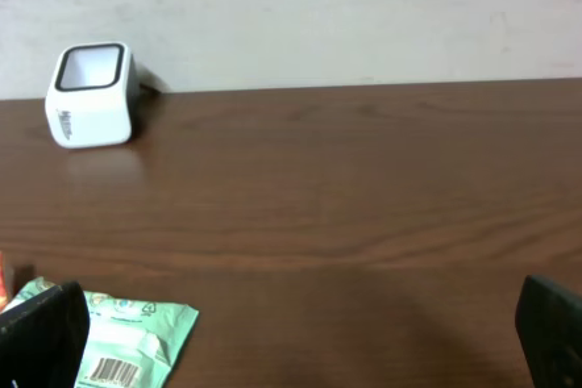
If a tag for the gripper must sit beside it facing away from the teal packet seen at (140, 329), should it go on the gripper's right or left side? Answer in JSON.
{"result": "right"}
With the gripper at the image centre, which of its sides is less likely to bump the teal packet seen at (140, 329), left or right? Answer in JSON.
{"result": "right"}
